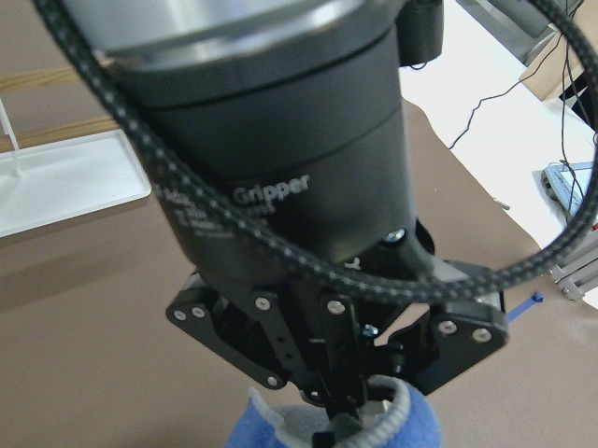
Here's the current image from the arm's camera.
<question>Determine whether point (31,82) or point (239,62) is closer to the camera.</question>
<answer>Point (239,62).</answer>
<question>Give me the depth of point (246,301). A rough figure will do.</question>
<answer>Around 13 cm.</answer>
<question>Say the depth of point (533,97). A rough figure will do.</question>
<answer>Around 117 cm.</answer>
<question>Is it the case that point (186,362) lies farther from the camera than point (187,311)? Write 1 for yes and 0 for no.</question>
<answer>1</answer>
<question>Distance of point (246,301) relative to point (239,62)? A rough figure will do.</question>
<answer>Around 7 cm.</answer>
